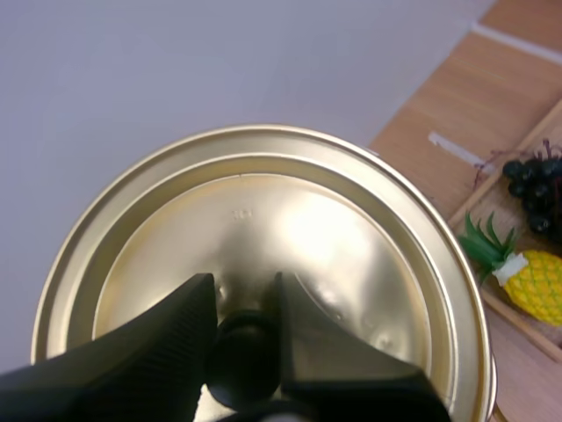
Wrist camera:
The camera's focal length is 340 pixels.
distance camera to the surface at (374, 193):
13.2cm.
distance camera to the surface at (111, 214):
13.8cm.
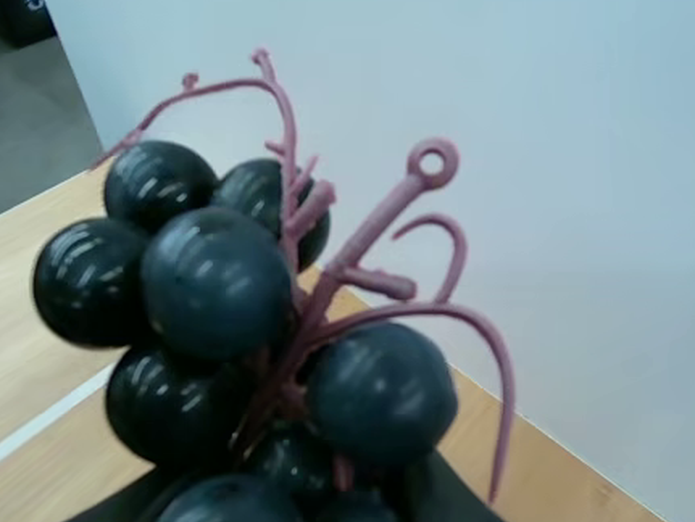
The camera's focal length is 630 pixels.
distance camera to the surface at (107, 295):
9.8cm.
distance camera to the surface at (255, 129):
51.7cm.
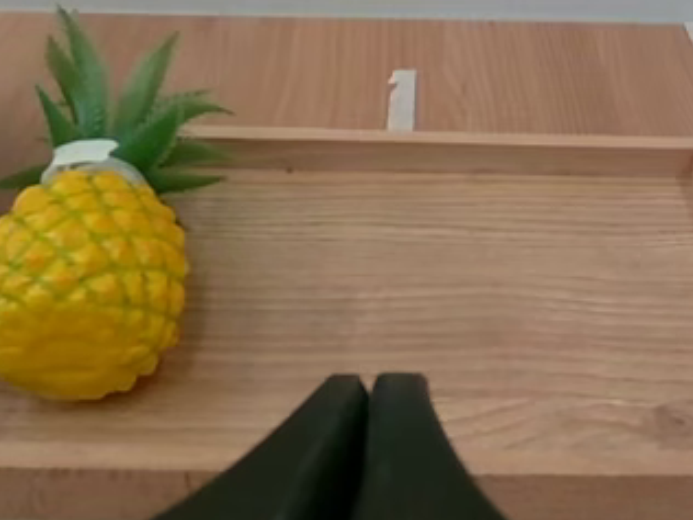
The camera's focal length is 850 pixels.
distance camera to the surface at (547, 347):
27.3cm.
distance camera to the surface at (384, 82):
41.8cm.
